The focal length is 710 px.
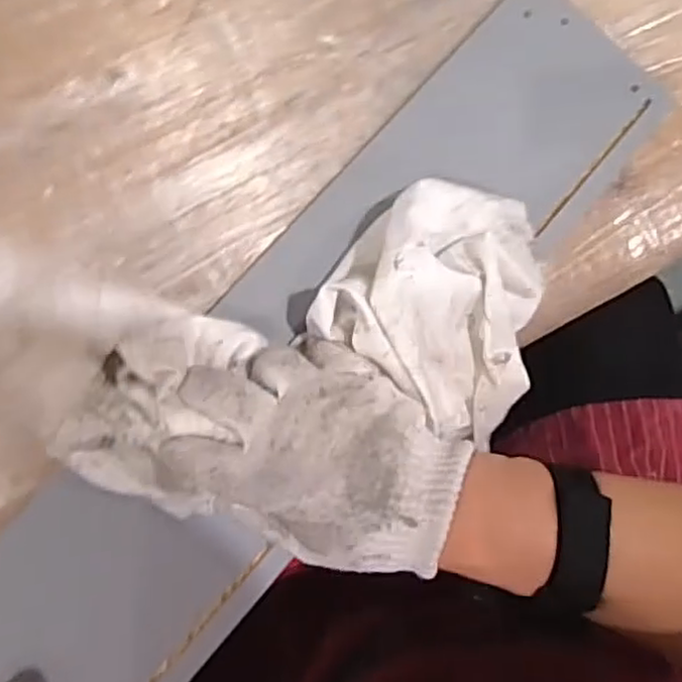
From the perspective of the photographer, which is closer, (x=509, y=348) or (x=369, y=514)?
(x=369, y=514)

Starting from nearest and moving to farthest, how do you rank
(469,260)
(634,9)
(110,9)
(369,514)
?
(369,514) → (469,260) → (110,9) → (634,9)

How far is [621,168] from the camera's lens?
1.543 feet

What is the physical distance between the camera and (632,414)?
0.515 meters

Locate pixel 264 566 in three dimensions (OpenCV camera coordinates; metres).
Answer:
(-0.043, 0.128, 0.405)

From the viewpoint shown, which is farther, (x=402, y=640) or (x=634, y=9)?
(x=634, y=9)

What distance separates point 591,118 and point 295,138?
0.193 meters

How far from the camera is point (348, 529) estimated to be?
0.341 metres

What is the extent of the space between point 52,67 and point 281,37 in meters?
0.140

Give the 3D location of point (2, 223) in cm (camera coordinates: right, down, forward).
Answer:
(-19.8, -6.9, 41.8)

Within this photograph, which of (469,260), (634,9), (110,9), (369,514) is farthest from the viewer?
(634,9)

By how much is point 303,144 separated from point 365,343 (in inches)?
5.77

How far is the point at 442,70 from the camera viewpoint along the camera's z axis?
18.14 inches

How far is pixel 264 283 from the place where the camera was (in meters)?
0.432

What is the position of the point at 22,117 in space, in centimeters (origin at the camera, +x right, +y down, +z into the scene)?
(-18.9, -13.3, 42.3)

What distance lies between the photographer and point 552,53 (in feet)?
1.513

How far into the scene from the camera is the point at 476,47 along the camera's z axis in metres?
0.461

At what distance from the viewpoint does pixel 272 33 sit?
0.445m

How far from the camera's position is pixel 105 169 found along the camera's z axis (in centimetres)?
42.8

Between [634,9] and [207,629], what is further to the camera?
[634,9]

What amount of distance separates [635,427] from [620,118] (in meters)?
0.214

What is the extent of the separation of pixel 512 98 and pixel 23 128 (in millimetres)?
302

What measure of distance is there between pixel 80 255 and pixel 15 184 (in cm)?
5.8
